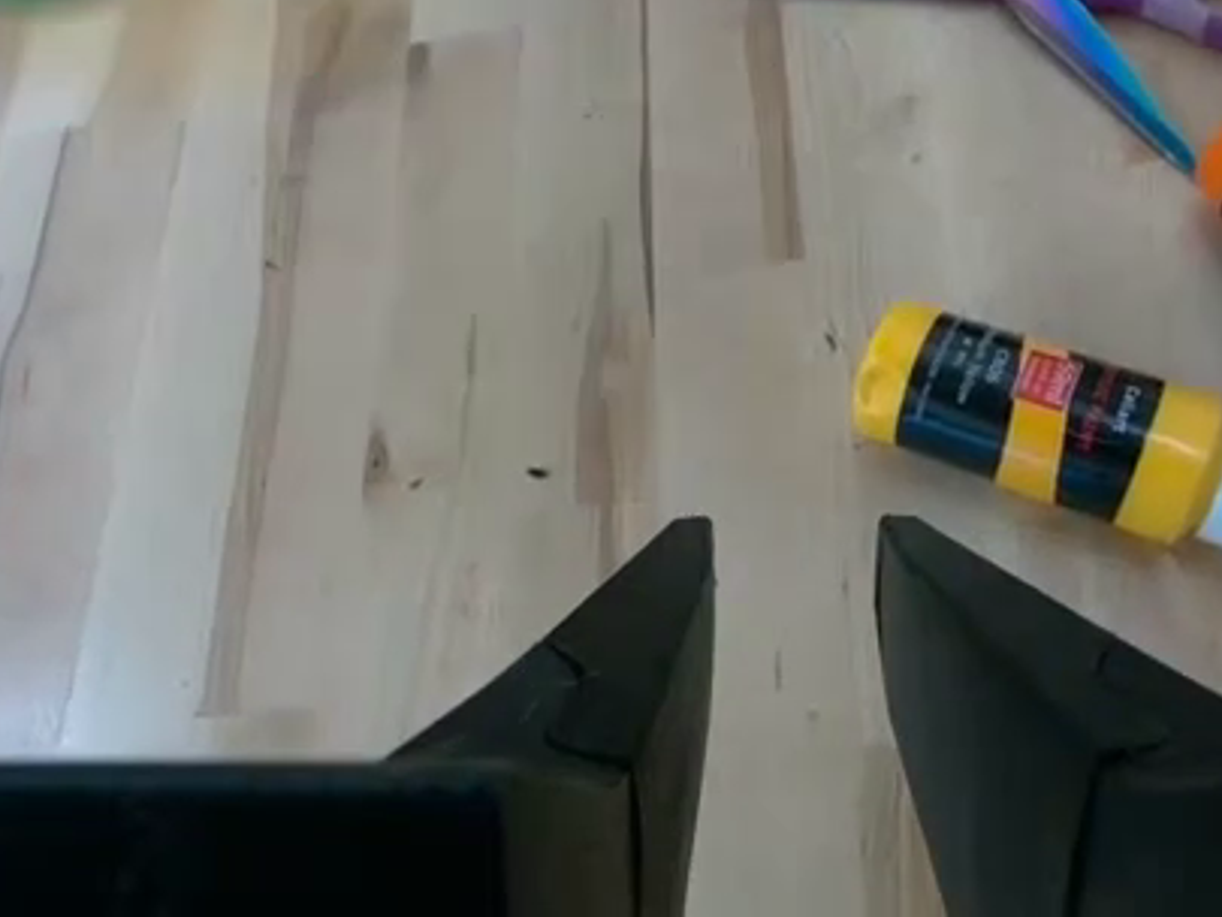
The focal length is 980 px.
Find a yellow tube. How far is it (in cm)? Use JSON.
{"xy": [1105, 444], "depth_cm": 20.1}
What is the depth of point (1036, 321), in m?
0.247
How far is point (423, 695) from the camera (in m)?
0.248
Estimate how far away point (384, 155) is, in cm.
32.3
